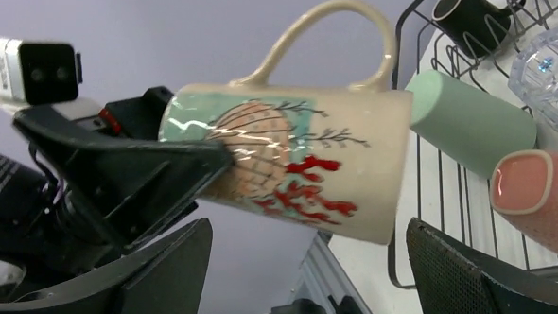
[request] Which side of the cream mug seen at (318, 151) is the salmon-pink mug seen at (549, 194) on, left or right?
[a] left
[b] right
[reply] [b] right
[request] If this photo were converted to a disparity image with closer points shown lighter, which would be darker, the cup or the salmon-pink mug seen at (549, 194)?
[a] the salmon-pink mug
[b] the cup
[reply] [b] the cup
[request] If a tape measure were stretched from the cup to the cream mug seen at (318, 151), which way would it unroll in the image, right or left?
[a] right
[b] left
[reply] [b] left
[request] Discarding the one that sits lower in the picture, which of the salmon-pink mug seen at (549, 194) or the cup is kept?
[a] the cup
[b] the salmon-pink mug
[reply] [a] the cup
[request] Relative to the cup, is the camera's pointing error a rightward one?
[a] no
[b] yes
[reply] [a] no
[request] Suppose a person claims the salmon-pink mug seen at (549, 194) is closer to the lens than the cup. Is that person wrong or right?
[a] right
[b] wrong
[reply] [a] right
